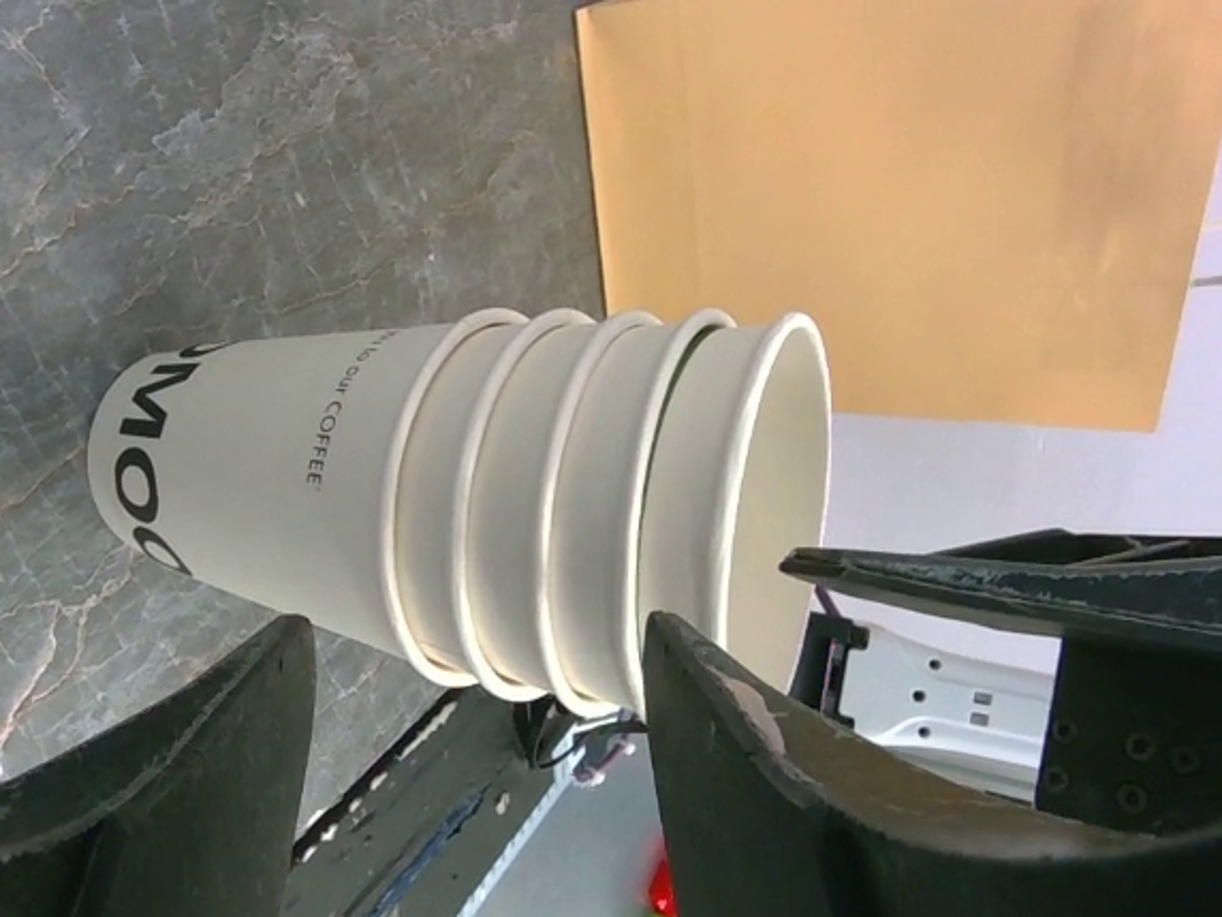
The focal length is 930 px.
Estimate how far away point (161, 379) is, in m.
0.239
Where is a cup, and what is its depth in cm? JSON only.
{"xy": [248, 437], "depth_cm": 20.8}
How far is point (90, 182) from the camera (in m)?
0.238
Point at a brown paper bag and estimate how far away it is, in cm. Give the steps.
Pixel: (909, 169)
Endpoints: (599, 214), (1201, 214)
Apparent size = 1201 - 599 = 602 px
Actual size ≈ 26.6 cm
Distance from the camera = focal length · actual size / apparent size = 930 · 26.6 / 602 = 41.1 cm
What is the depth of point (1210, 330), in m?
0.598
